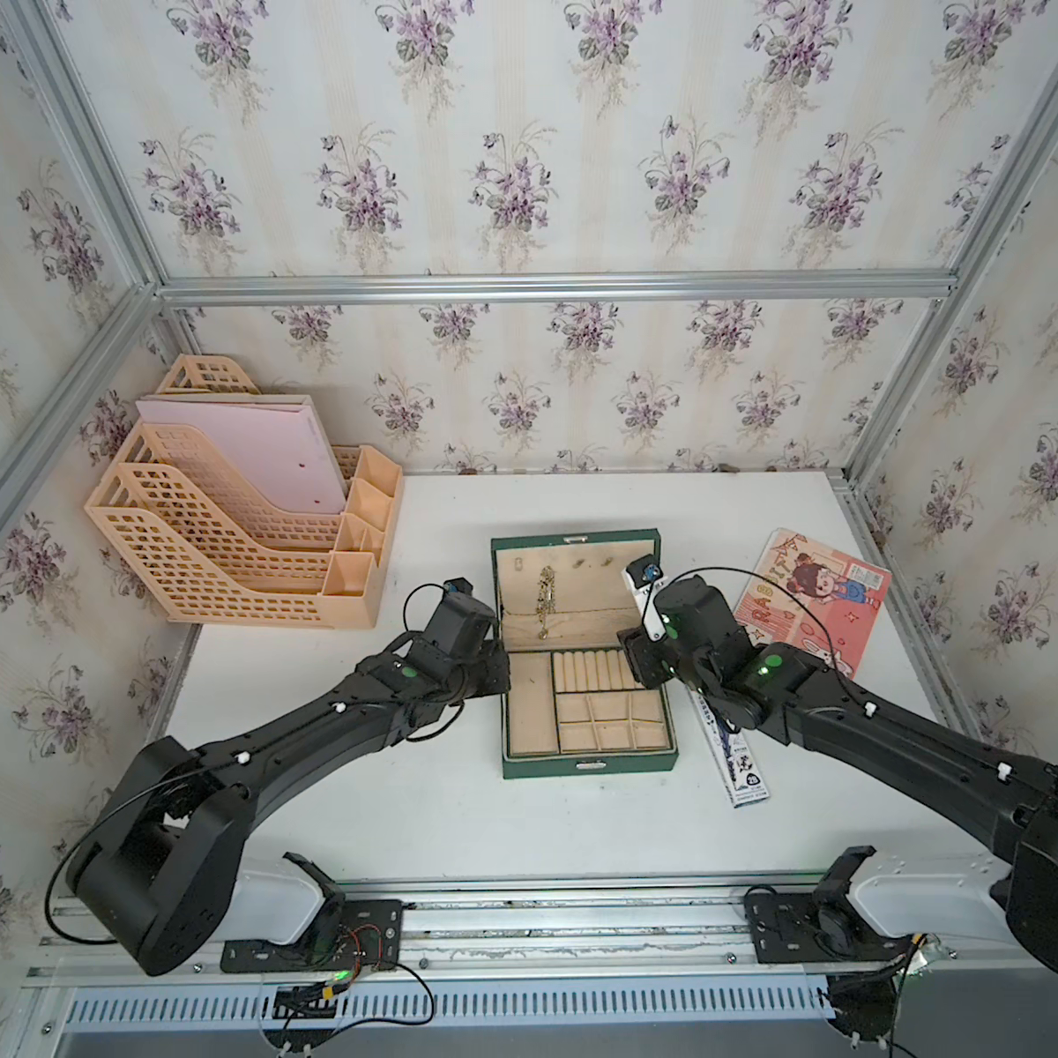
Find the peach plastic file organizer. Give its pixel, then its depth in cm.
(204, 557), 87.6 cm
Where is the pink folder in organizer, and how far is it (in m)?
(287, 462), 0.970 m
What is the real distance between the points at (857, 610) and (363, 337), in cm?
92.4
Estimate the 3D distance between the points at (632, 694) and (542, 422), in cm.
53.7
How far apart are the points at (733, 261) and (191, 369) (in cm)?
86.2
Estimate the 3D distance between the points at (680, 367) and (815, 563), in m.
0.409
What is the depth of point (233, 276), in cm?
97.2
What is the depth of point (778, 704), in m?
0.558
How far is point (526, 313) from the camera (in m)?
1.035
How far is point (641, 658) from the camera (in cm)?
74.0
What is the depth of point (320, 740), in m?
0.516
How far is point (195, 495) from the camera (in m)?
0.904
